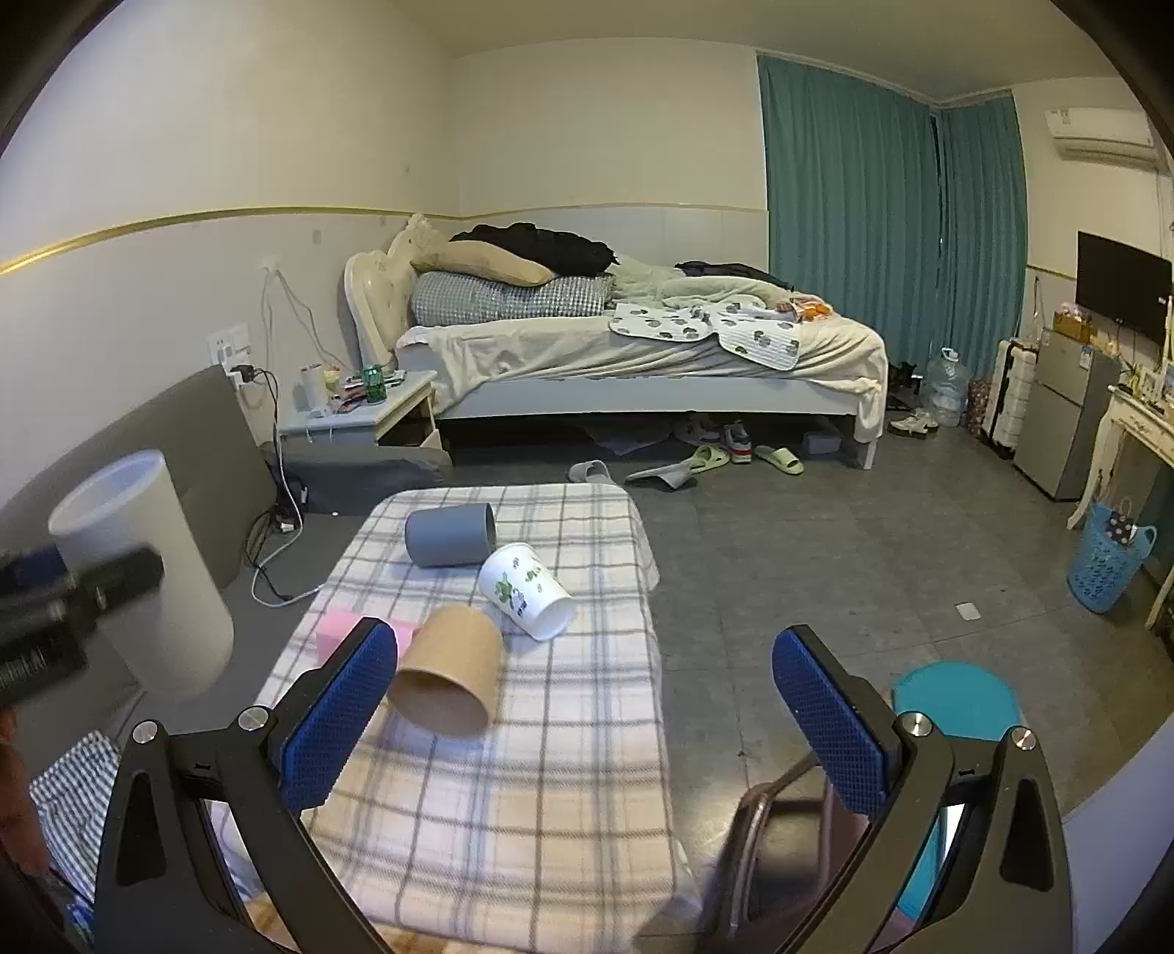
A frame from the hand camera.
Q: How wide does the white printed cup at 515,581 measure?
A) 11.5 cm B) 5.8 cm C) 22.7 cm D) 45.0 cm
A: B)
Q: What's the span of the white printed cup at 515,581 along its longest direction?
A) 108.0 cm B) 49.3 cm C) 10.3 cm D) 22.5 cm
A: C)
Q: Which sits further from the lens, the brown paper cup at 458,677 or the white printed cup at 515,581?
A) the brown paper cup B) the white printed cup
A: B)
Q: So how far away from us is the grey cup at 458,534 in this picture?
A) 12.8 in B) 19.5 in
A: B)
